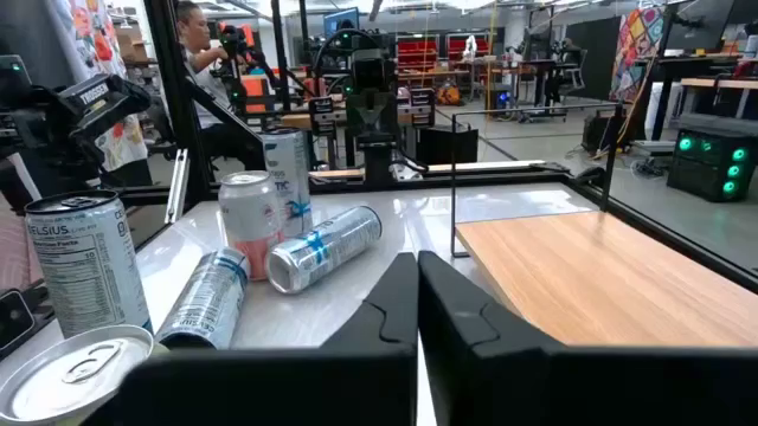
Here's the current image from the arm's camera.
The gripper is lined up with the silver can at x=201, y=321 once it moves 15.5cm left and 13.6cm down.
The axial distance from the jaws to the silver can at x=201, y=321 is 16.6cm.
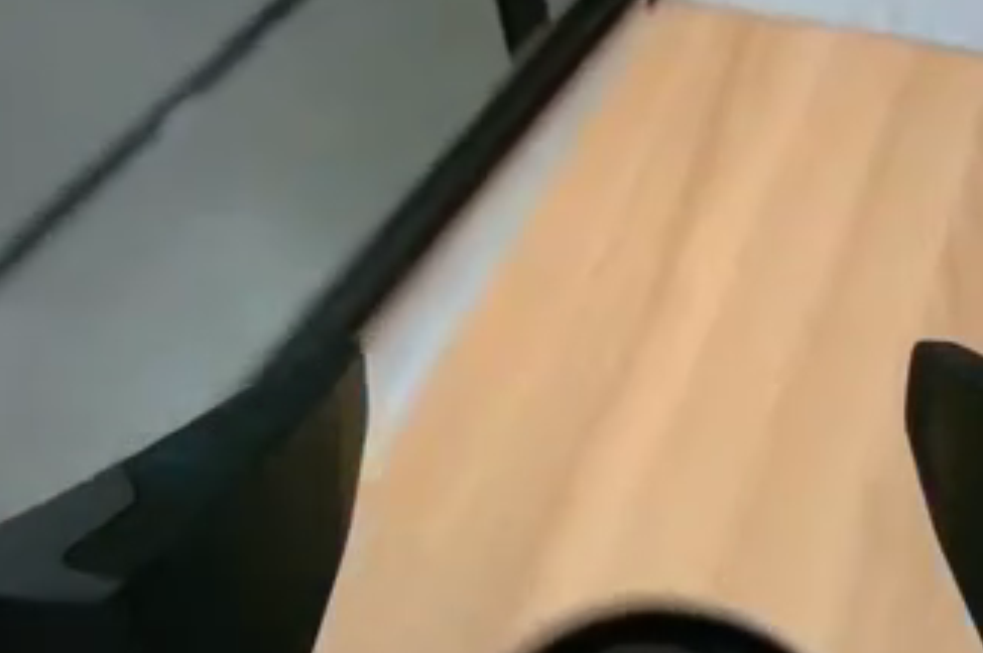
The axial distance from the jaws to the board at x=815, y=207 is 25.1cm.
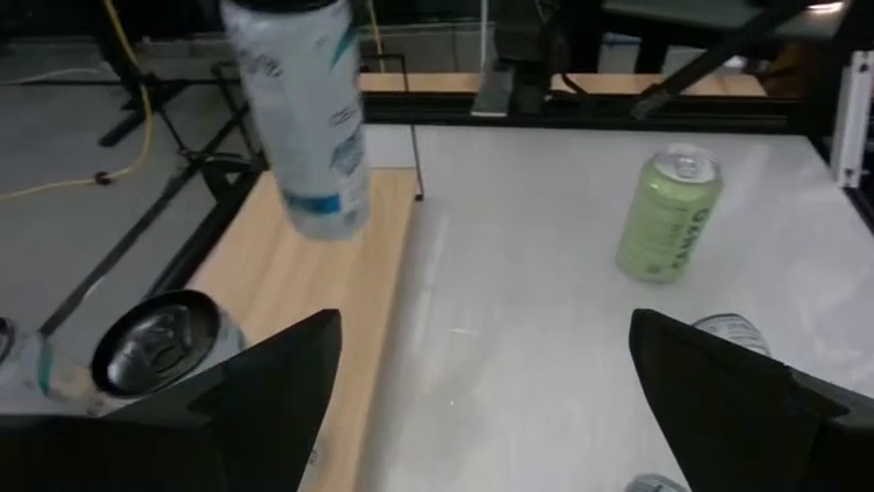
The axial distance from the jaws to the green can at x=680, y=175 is 26.3cm.
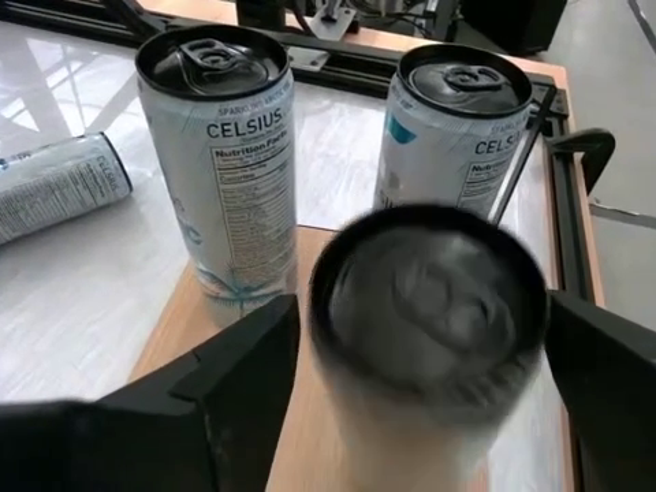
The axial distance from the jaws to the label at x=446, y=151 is 7.5cm.
